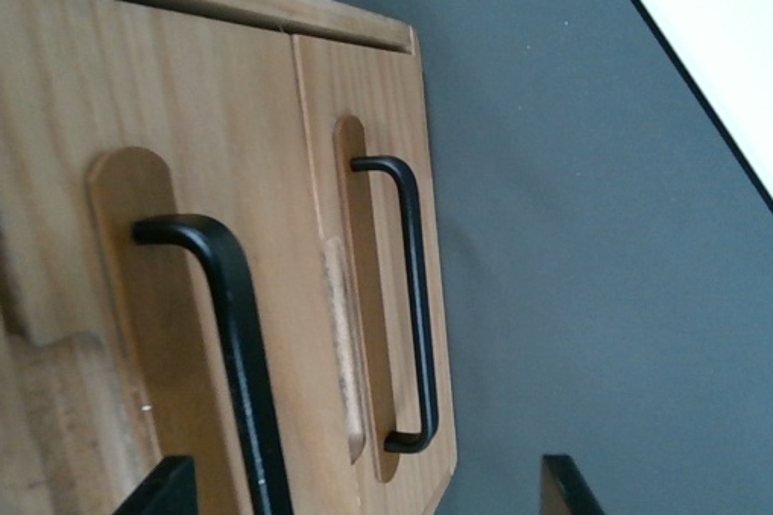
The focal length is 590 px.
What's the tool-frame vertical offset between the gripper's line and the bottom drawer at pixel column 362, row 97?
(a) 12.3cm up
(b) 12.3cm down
a
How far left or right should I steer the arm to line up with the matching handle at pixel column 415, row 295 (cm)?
1.8cm to the right
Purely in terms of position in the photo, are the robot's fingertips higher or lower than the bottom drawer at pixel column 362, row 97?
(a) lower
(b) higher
a
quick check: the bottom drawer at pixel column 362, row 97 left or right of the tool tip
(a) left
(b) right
a
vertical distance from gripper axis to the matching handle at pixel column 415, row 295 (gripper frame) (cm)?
1.7cm up
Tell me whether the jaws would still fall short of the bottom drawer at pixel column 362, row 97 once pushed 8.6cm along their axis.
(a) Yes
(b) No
a
